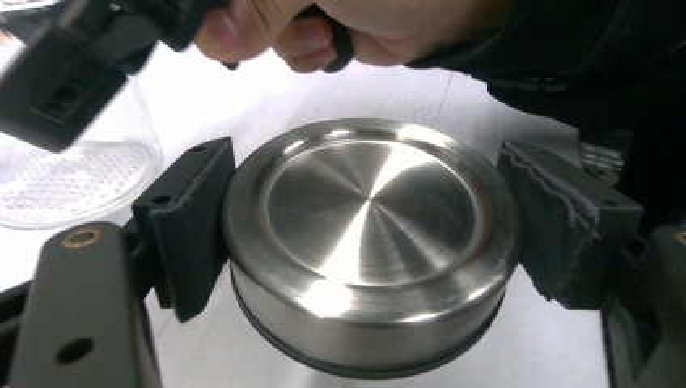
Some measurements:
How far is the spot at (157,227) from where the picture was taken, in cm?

about 7.0 cm

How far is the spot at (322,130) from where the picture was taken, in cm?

about 10.9 cm

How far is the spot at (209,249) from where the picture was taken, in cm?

about 8.4 cm

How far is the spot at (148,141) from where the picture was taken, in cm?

about 25.5 cm

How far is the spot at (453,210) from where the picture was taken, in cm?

about 8.9 cm

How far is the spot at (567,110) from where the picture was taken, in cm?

about 20.8 cm

